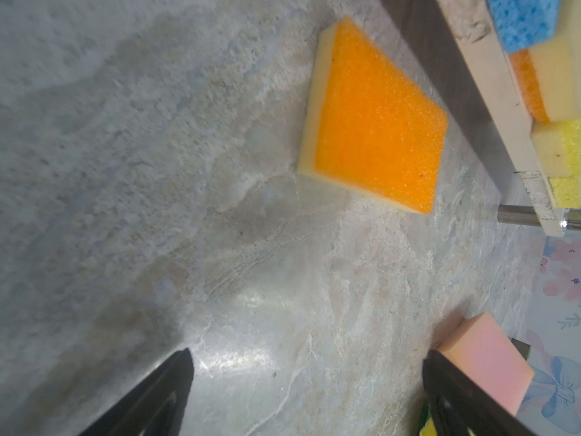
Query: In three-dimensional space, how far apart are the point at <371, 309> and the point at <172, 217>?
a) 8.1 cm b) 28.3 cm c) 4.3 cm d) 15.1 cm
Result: d) 15.1 cm
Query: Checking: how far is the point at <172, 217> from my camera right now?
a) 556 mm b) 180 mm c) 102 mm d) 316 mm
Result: c) 102 mm
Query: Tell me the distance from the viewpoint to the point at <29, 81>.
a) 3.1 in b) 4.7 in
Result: a) 3.1 in
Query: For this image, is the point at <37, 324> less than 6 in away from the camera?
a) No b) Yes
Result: b) Yes
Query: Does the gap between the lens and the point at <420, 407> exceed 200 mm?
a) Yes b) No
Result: a) Yes
